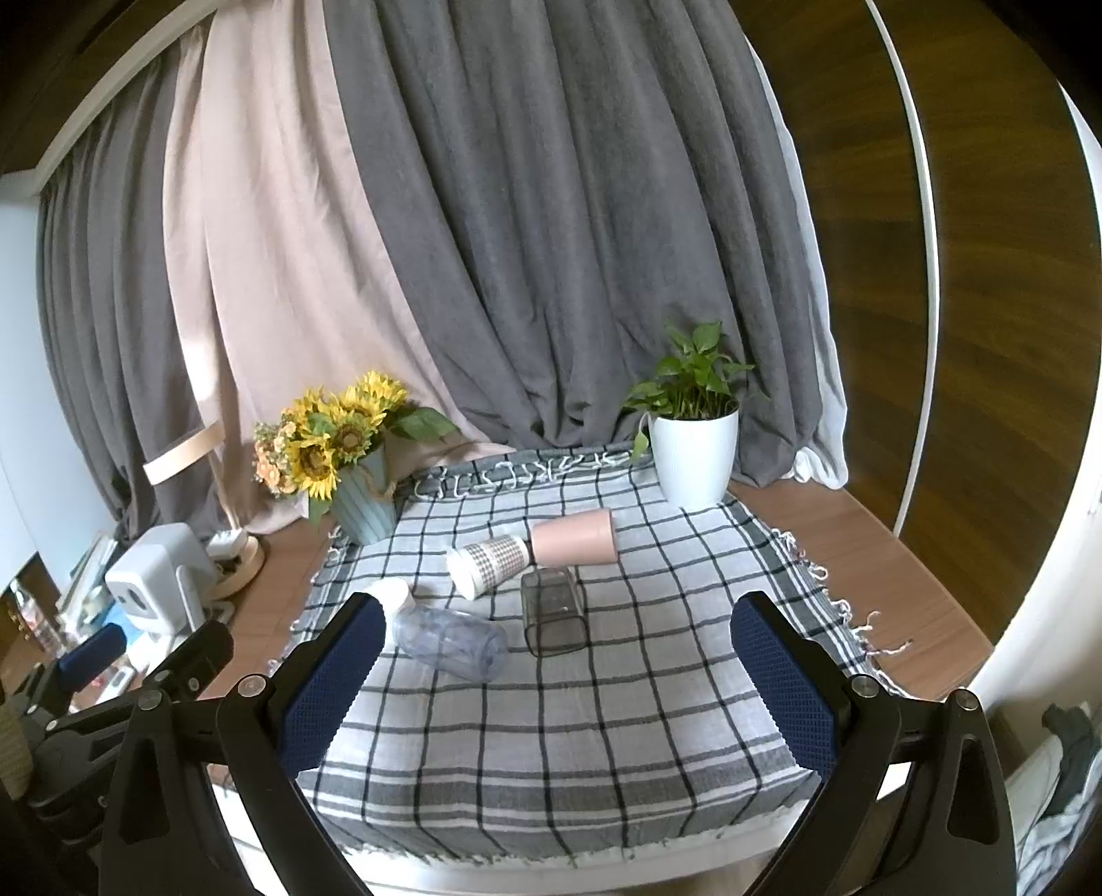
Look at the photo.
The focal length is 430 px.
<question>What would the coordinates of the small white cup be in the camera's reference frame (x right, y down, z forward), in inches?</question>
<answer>(-3.7, 4.6, 20.1)</answer>
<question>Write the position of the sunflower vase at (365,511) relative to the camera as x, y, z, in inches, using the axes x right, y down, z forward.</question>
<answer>(-12.4, 2.5, 25.6)</answer>
